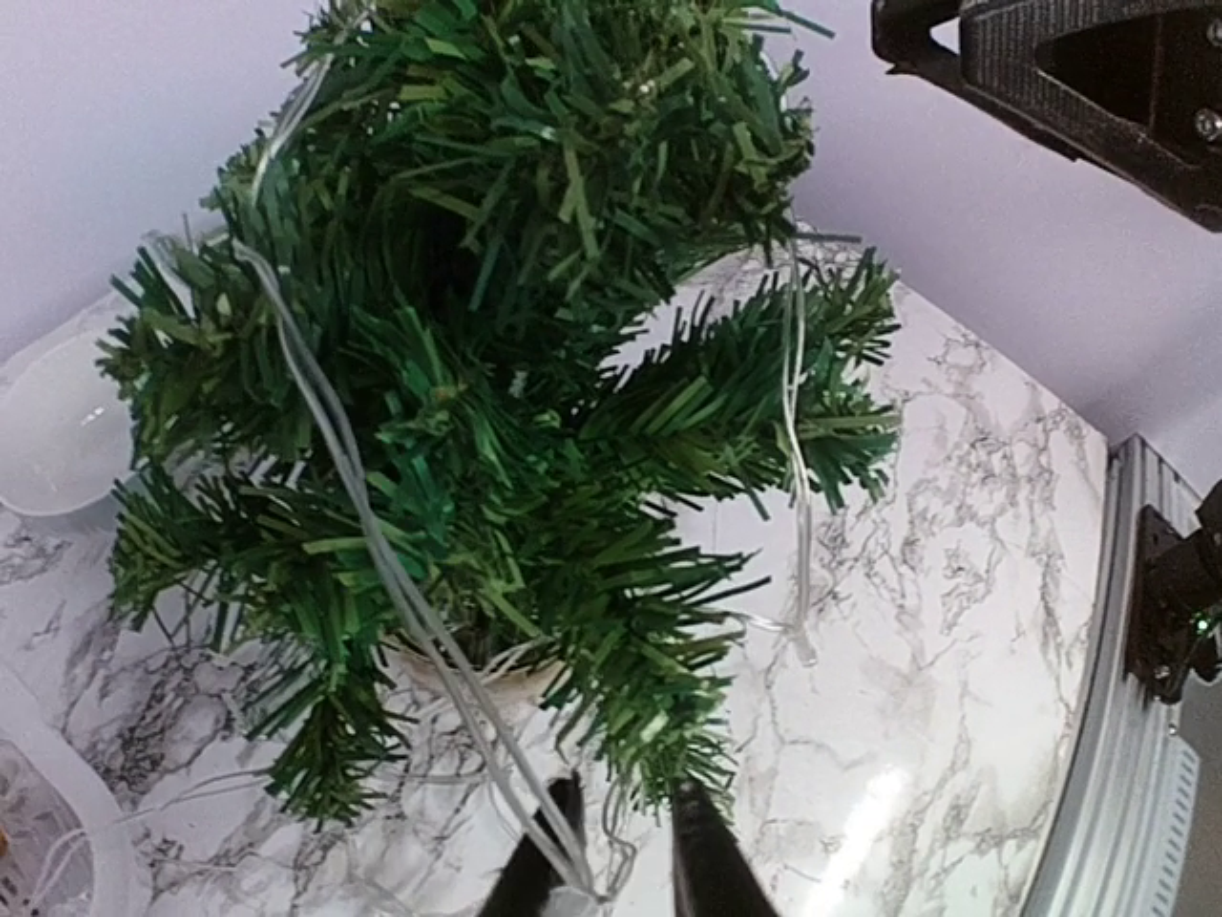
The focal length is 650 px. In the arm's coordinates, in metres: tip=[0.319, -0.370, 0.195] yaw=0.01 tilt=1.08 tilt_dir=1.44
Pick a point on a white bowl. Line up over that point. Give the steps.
White bowl: pixel (65, 421)
Where the gripper would land: (523, 852)
Error right in the image ≈ -0.271 m
Error up in the image ≈ 0.163 m
Image right, in the arm's axes = (cos(yaw), sin(yaw)) = (cos(0.01), sin(0.01)) = (1.000, 0.010)
Image up, in the arm's axes = (-sin(yaw), cos(yaw)) = (-0.010, 1.000)
Move = error right · image right + error up · image up = -0.271 · (1.000, 0.010) + 0.163 · (-0.010, 1.000) = (-0.273, 0.160) m
New position = tip + move = (0.319, -0.370) + (-0.273, 0.160) = (0.046, -0.210) m
Distance to move = √((-0.273)² + 0.160²) = 0.316 m
Lined up before the move (within 0.02 m)? 0.316 ≥ 0.02, so no
